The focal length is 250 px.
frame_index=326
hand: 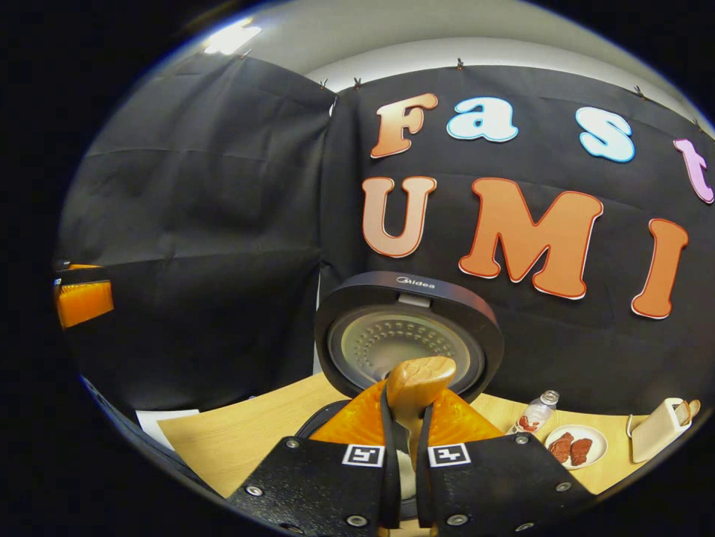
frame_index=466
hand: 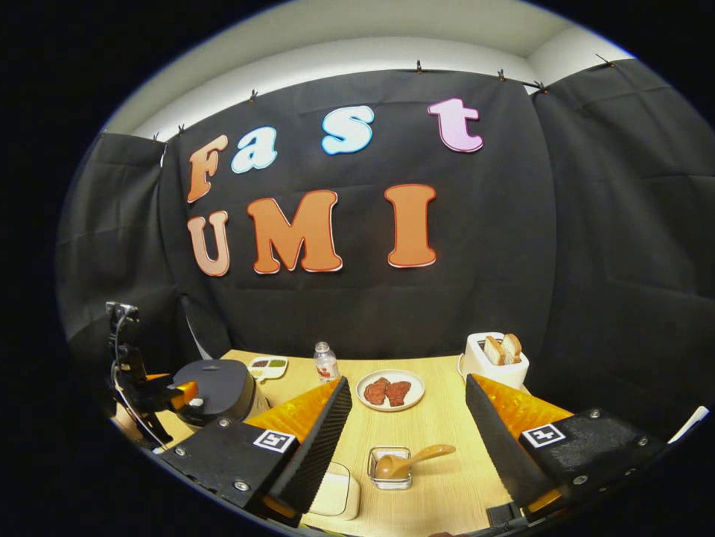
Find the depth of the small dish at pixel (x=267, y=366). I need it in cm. 81.1cm.
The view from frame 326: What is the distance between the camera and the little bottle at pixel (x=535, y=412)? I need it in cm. 27.9cm.
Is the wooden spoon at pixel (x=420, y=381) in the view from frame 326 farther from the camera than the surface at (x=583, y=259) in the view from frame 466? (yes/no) No.
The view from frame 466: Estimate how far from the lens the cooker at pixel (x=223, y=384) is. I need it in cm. 42.1cm.
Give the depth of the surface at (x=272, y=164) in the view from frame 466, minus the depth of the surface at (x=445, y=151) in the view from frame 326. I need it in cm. 17.0cm.
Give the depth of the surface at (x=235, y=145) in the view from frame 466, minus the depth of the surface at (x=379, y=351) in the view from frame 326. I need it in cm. 53.5cm.
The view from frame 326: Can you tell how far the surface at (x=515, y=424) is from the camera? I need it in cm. 31.0cm.
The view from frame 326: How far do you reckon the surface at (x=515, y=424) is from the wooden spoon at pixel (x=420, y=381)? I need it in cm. 47.2cm.
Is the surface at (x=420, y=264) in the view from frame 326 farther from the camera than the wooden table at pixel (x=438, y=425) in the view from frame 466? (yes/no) Yes.
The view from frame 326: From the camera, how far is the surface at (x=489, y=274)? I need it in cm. 57.8cm.
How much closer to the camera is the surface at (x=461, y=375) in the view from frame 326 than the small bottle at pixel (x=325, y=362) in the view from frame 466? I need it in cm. 36.0cm.
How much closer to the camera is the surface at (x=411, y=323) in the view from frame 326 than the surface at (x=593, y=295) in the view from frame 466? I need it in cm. 23.3cm.
